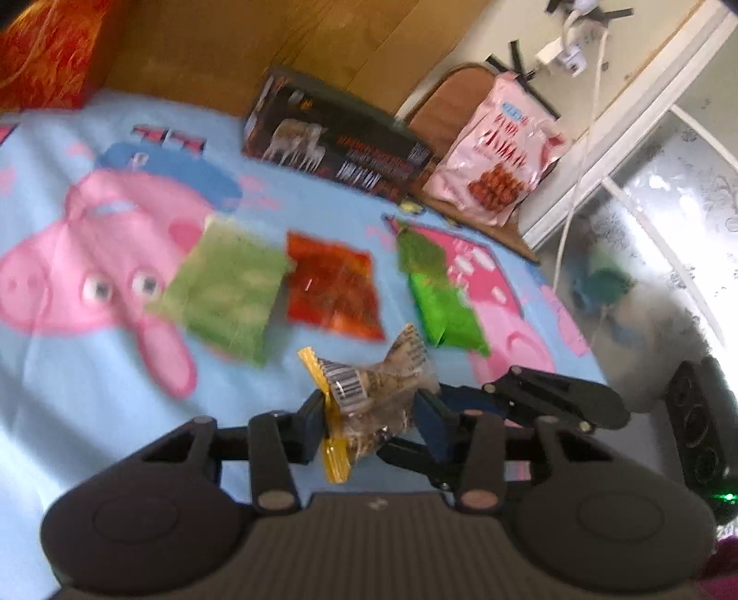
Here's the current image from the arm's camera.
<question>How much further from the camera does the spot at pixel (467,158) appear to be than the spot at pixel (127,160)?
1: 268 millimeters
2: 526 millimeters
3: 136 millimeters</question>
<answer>1</answer>
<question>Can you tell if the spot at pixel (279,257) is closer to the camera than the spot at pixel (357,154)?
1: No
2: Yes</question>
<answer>2</answer>
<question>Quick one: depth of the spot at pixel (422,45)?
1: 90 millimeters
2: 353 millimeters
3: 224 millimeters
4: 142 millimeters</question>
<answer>2</answer>
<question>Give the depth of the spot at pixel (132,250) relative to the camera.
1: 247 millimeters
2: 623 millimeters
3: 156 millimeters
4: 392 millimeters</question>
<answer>3</answer>
